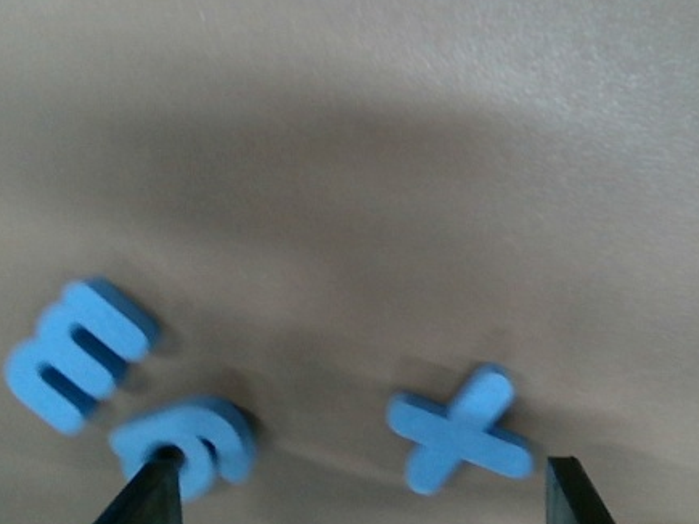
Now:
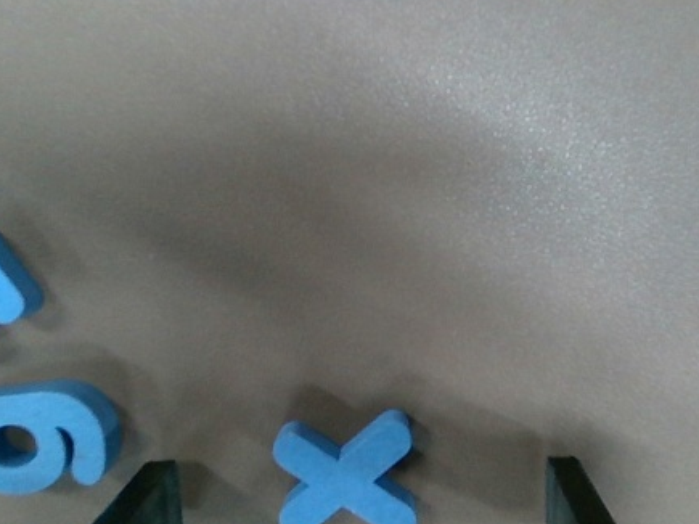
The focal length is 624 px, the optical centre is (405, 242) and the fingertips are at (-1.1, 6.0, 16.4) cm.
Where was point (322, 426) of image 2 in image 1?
[426, 391]
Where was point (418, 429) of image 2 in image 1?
[514, 376]
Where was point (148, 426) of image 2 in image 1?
[275, 422]
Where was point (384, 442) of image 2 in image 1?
[486, 394]
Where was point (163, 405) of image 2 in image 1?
[283, 401]
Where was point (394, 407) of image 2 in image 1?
[489, 360]
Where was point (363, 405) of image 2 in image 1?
[460, 364]
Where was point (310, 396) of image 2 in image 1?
[410, 366]
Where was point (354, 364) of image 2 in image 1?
[443, 328]
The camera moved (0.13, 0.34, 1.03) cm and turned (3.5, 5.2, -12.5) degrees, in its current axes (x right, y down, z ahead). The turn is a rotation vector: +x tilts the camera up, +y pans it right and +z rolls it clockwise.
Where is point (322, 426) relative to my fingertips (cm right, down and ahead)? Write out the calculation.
Match in image 1: (426, 391)
Lens distortion: small
Without the rotation = (426, 391) rotated by (-3.5, -5.2, 12.5) degrees = (332, 427)
Shift in x = 332 - 322 = 10 px
Pixels from centre = 332 - 405 = -73 px
Depth = (focal length × move right - pixels from centre × move ahead) / shift = (624 × 0.13 - (-73) × 1.03) / 10 = (81.12 - (-75.19)) / 10 = 156.31 / 10 = 15.6 cm
Right of the camera = (x - centre x) × depth / focal length = (322 - 405) × 15.6 / 624 = -2.1 cm
Down from the camera = (y - centre y) × depth / focal length = (426 - 242) × 15.6 / 624 = 4.6 cm
From the fingertips = (right, down, depth) - fingertips = (-2.1, 4.6, 15.6) - (-1.1, 6.0, 16.4) = (-1.0, -1.4, -0.8) cm
Between the fingers? maybe
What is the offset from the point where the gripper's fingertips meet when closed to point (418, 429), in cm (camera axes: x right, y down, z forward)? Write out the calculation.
Match in image 1: (514, 376)
Lens distortion: small
Without the rotation = (514, 376) rotated by (-3.5, -5.2, 12.5) degrees = (422, 429)
Shift in x = 422 - 418 = 4 px, too small to triangulate
Depth ≈ 14.7 cm
Right of the camera = (x - centre x) × depth / focal length = (418 - 405) × 14.7 / 624 = 0.3 cm
Down from the camera = (y - centre y) × depth / focal length = (429 - 242) × 14.7 / 624 = 4.4 cm
From the fingertips = (right, down, depth) - fingertips = (0.3, 4.4, 14.7) - (-1.1, 6.0, 16.4) = (1.4, -1.6, -1.7) cm
Between the fingers? maybe
